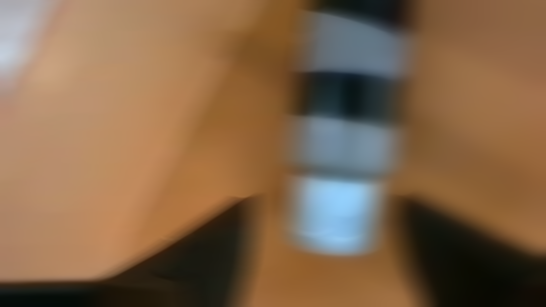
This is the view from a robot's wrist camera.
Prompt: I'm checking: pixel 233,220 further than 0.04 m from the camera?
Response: Yep.

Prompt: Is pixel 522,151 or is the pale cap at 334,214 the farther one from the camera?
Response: pixel 522,151

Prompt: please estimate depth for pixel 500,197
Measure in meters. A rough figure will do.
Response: 0.12

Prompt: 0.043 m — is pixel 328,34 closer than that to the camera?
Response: Nope.

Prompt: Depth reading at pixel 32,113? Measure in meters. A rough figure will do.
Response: 0.15

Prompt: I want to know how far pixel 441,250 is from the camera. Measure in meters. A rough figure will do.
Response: 0.08

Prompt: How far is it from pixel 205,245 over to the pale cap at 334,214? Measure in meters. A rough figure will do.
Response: 0.04

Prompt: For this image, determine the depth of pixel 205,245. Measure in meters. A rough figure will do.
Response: 0.07

